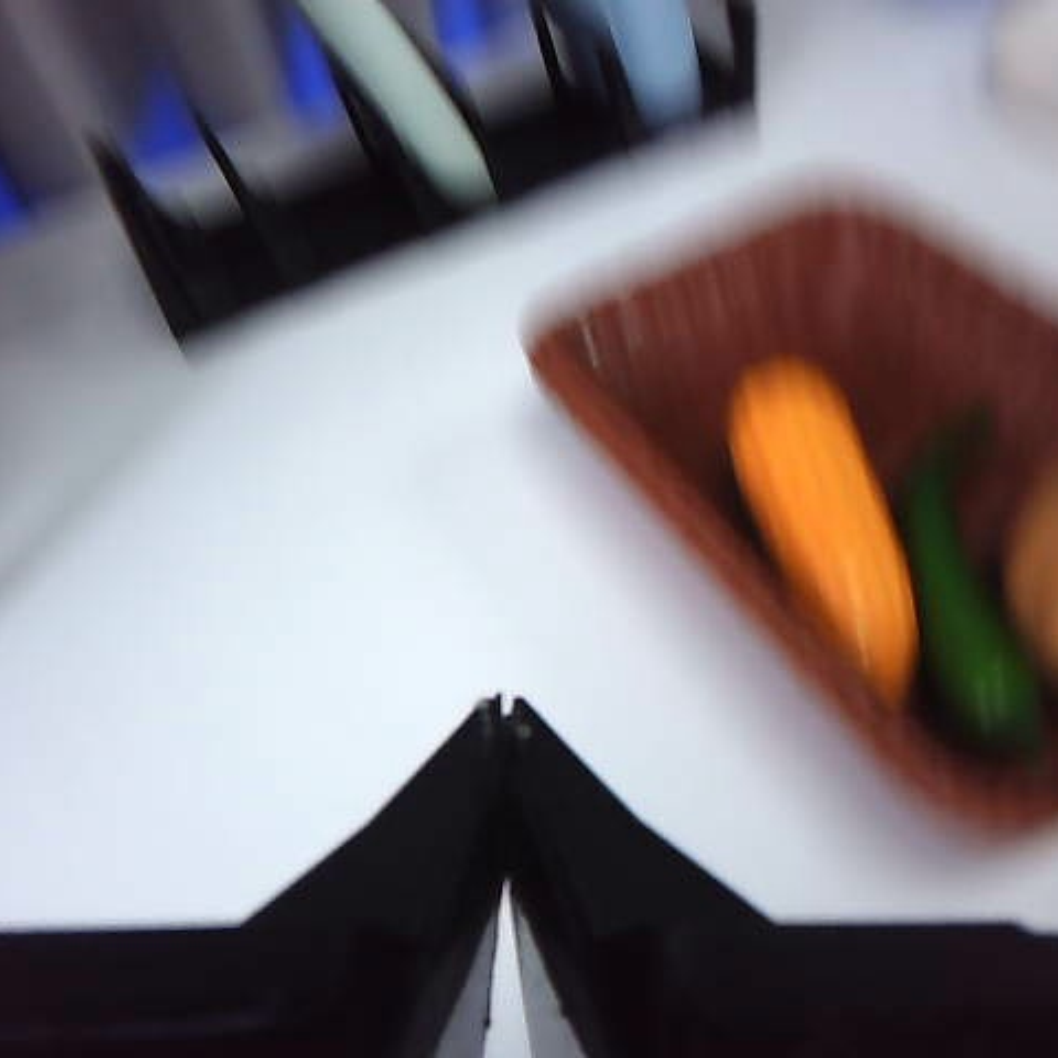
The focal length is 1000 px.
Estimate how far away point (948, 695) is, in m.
0.341
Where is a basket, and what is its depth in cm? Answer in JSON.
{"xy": [920, 340], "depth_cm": 46.9}
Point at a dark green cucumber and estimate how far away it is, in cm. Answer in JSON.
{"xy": [975, 655], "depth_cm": 33.6}
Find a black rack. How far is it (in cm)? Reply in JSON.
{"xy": [214, 270], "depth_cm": 63.3}
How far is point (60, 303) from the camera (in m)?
0.674
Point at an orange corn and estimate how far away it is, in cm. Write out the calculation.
Position in the image: (803, 468)
Edge pixels: (774, 556), (886, 510)
Size in pixels = √((886 - 774)² + (556 - 510)²) = 121 px
Physical size ≈ 4.3 cm
Distance from the camera = focal length · physical size / size in pixels = 1000 · 4.3 / 121 = 35.5 cm
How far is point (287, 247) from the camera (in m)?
0.628
